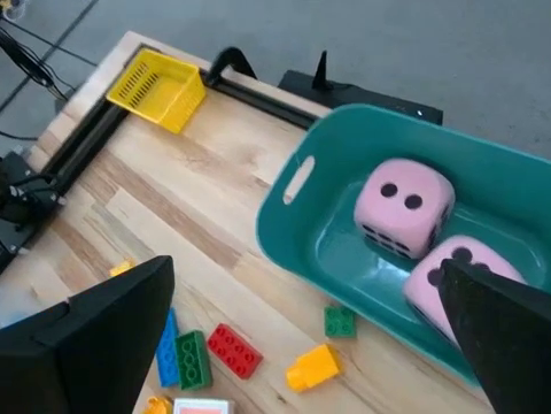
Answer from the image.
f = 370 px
(1) What two moves in the plane normal to the approach direction would put the TCP in line with the yellow-orange block at (315,368) in cm?
Solution: Right 3.3 cm / down 23.7 cm
(2) Fingertips to the teal tub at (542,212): how far in cm?
Solution: Around 34.2 cm
(3) Along the gripper's pointing direction, would the yellow-orange block at (315,368) lie beyond a 31 cm advance?
Solution: No
